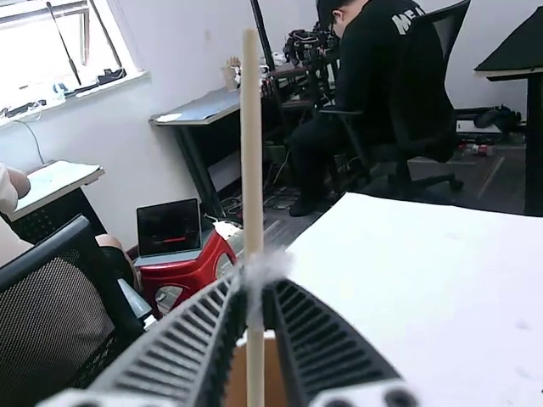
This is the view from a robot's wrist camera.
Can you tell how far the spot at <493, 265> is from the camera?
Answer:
51.2 cm
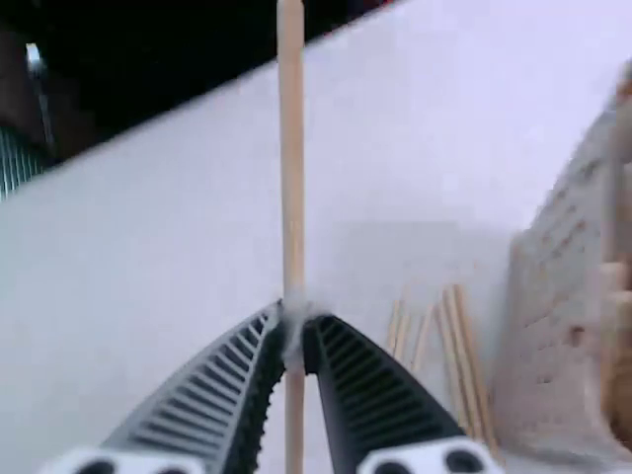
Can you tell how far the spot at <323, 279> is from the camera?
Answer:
31.7 cm
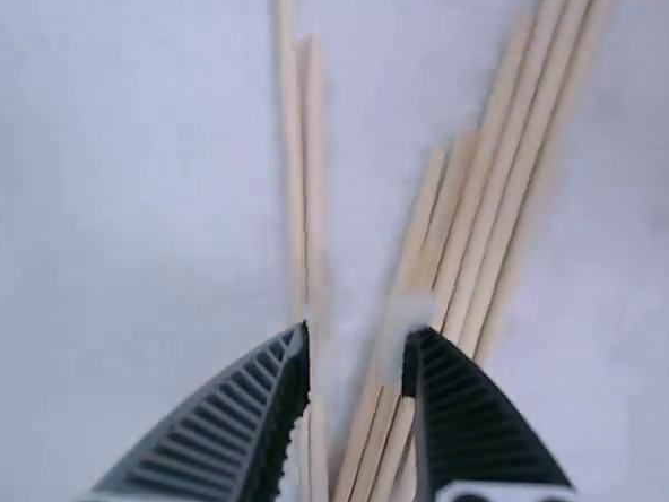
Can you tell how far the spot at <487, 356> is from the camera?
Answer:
17.5 cm
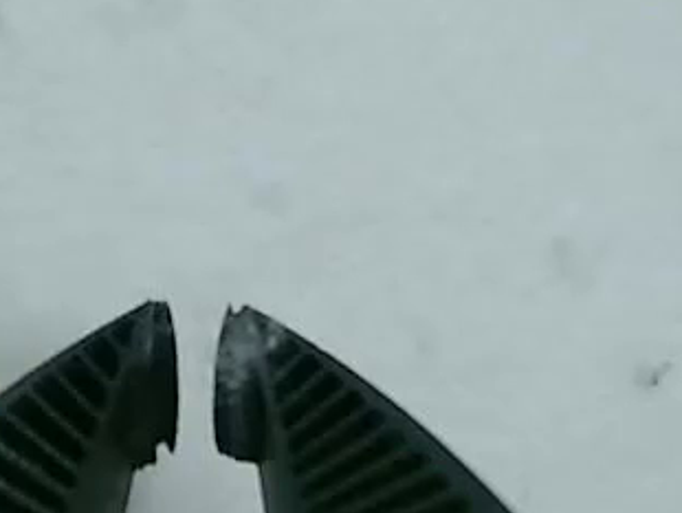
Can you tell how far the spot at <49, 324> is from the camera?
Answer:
13.4 cm
